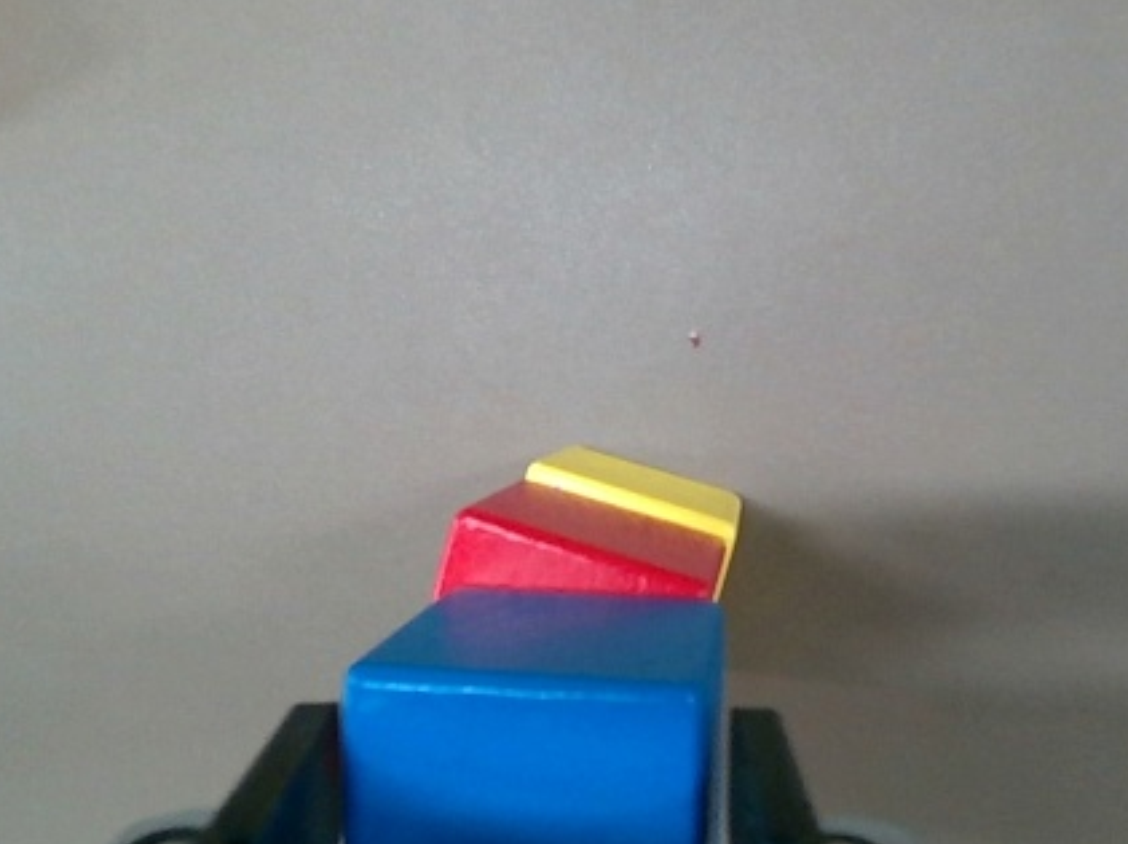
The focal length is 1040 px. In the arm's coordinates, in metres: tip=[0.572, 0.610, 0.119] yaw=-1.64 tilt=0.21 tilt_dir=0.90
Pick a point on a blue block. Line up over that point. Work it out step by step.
Blue block: at (531, 810)
Going straight down, the gripper lands at: (544, 762)
Error right in the image ≈ 0.006 m
Error up in the image ≈ 0.003 m
Image right, in the arm's axes = (cos(yaw), sin(yaw)) = (cos(-1.64), sin(-1.64)) = (-0.069, -0.998)
Image up, in the arm's axes = (-sin(yaw), cos(yaw)) = (0.998, -0.069)
Move = error right * image right + error up * image up = 0.006 * (-0.069, -0.998) + 0.003 * (0.998, -0.069) = (0.003, -0.006) m
New position = tip + move = (0.572, 0.610) + (0.003, -0.006) = (0.575, 0.604) m
Length of the move = sqrt(0.003^2 + (-0.006)^2) = 0.007 m
Lined up already (within 0.02 m)? 0.007 < 0.02, so yes
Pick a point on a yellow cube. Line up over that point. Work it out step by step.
Yellow cube: at (633, 491)
Going straight down, the gripper lands at: (544, 762)
Error right in the image ≈ 0.003 m
Error up in the image ≈ 0.034 m
Image right, in the arm's axes = (cos(yaw), sin(yaw)) = (cos(-1.64), sin(-1.64)) = (-0.069, -0.998)
Image up, in the arm's axes = (-sin(yaw), cos(yaw)) = (0.998, -0.069)
Move = error right * image right + error up * image up = 0.003 * (-0.069, -0.998) + 0.034 * (0.998, -0.069) = (0.034, -0.005) m
New position = tip + move = (0.572, 0.610) + (0.034, -0.005) = (0.606, 0.605) m
Length of the move = sqrt(0.034^2 + (-0.005)^2) = 0.034 m
Lined up already (within 0.02 m)? 0.034 >= 0.02, so no
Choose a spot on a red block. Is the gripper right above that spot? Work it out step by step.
Red block: at (566, 547)
Going straight down, the gripper lands at: (544, 762)
Error right in the image ≈ -0.001 m
Error up in the image ≈ 0.030 m
Image right, in the arm's axes = (cos(yaw), sin(yaw)) = (cos(-1.64), sin(-1.64)) = (-0.069, -0.998)
Image up, in the arm's axes = (-sin(yaw), cos(yaw)) = (0.998, -0.069)
Move = error right * image right + error up * image up = -0.001 * (-0.069, -0.998) + 0.030 * (0.998, -0.069) = (0.030, -0.001) m
New position = tip + move = (0.572, 0.610) + (0.030, -0.001) = (0.602, 0.609) m
Length of the move = sqrt(0.030^2 + (-0.001)^2) = 0.030 m
Lined up (within 0.02 m)? 0.030 >= 0.02, so no
